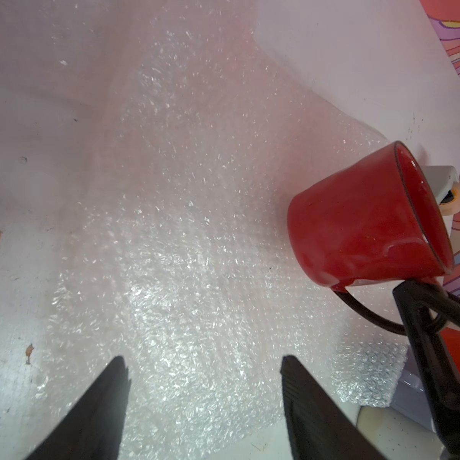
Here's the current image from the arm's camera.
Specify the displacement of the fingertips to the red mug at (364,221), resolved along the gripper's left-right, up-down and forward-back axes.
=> Approximately 10.8 centimeters to the right, 1.4 centimeters up and 9.1 centimeters forward.
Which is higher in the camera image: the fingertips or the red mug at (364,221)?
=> The red mug at (364,221) is higher in the camera image.
